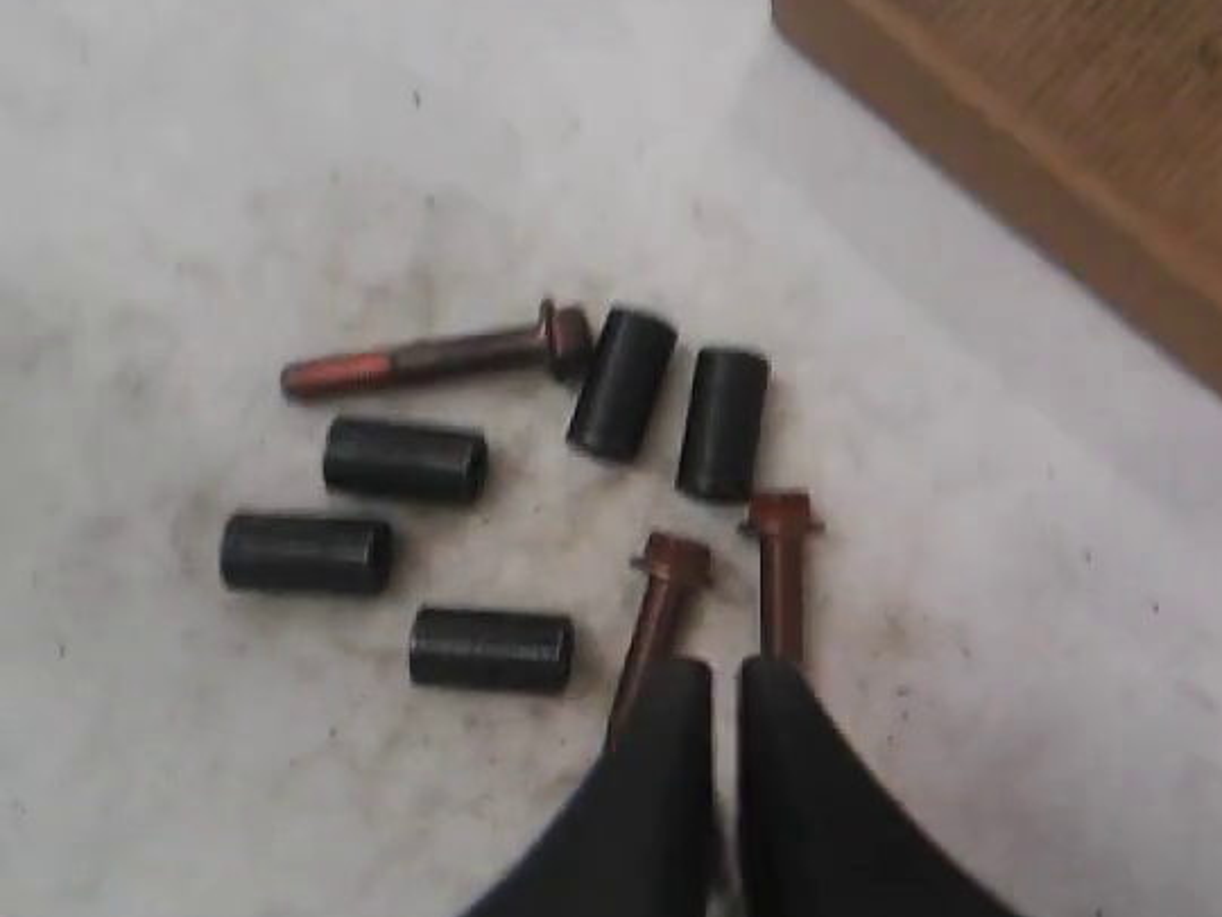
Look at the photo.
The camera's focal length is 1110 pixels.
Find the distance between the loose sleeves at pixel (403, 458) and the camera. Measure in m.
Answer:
0.253 meters
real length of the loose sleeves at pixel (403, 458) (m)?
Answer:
0.036 meters
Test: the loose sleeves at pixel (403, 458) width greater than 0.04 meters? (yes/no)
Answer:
no
